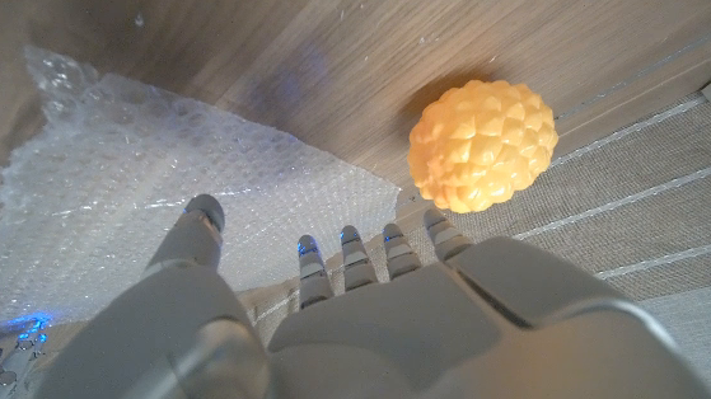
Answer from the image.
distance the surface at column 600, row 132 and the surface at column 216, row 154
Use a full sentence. Between the surface at column 600, row 132 and the surface at column 216, row 154, the distance is 0.654 m.
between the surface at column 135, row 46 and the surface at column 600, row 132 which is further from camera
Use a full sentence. Ranking the surface at column 135, row 46 and the surface at column 600, row 132 by depth, the farther comes out as the surface at column 600, row 132.
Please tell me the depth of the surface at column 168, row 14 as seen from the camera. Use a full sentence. The z-distance from the camera to the surface at column 168, row 14 is 0.103 m.
